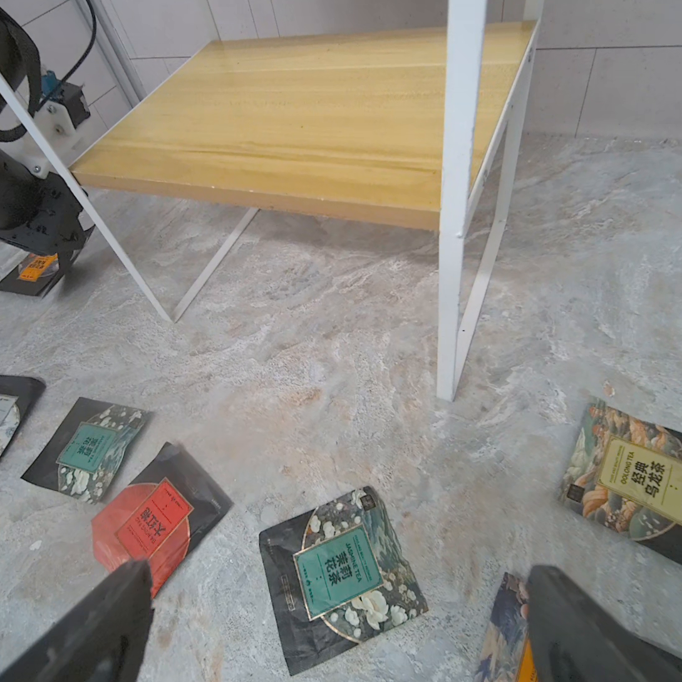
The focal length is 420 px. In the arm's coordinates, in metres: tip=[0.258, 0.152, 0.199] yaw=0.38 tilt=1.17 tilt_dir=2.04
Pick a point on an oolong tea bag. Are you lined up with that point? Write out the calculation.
Oolong tea bag: pixel (654, 484)
Where the gripper would land if it went straight down: (409, 667)
Gap right in the picture ≈ 0.159 m
Gap up in the picture ≈ 0.084 m
Picture right, in the arm's axes = (cos(yaw), sin(yaw)) = (cos(0.38), sin(0.38)) = (0.929, 0.371)
Picture up, in the arm's axes = (-sin(yaw), cos(yaw)) = (-0.371, 0.929)
Move = gap right × picture right + gap up × picture up = 0.159 × (0.929, 0.371) + 0.084 × (-0.371, 0.929) = (0.117, 0.137) m
New position = tip + move = (0.258, 0.152) + (0.117, 0.137) = (0.375, 0.289) m
Length of the move = √(0.117² + 0.137²) = 0.180 m
Lined up (within 0.02 m)? 0.180 ≥ 0.02, so no
